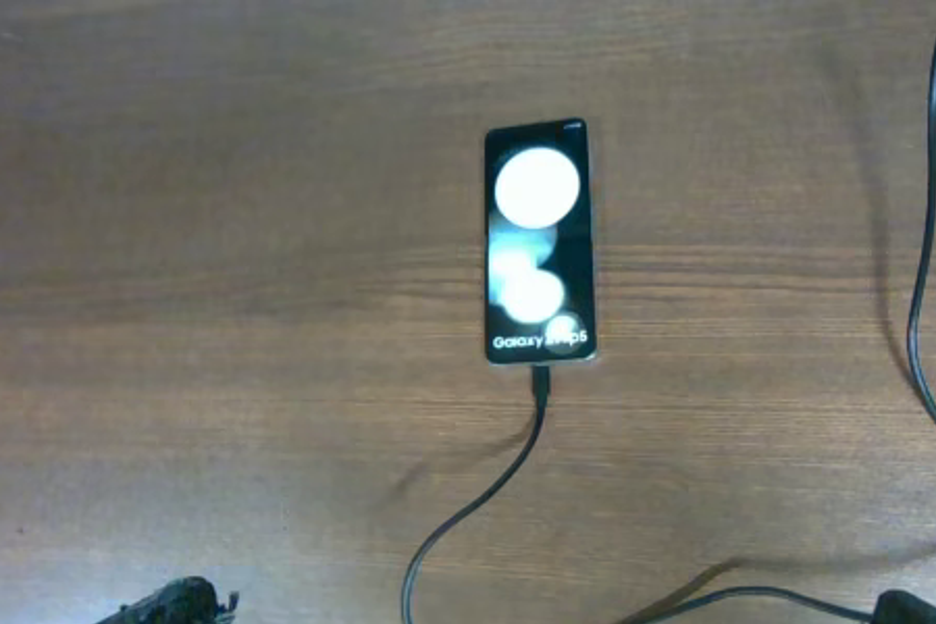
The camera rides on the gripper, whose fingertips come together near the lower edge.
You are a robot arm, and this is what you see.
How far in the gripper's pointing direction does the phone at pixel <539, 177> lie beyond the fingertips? About 15.4 inches along the axis.
